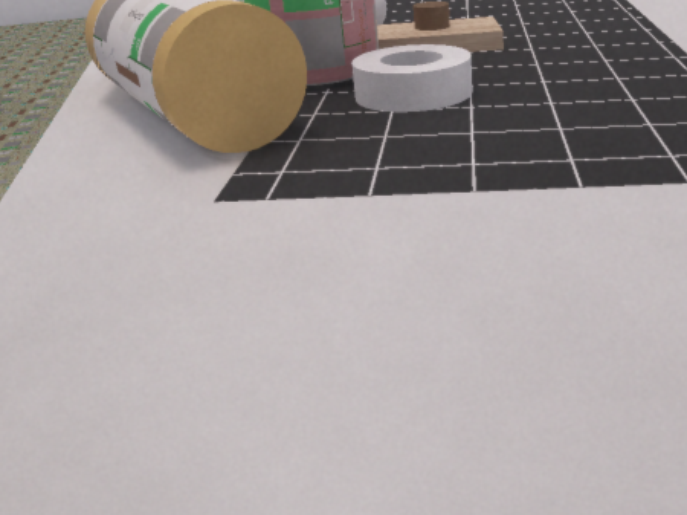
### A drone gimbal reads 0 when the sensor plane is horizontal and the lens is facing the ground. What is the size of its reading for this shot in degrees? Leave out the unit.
63

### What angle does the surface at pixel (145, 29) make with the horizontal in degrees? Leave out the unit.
50

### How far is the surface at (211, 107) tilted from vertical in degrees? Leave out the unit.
0

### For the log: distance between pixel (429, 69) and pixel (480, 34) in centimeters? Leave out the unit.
11.7

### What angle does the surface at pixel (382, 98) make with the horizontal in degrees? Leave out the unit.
90

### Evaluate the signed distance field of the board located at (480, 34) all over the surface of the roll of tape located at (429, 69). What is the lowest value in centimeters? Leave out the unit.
5.5

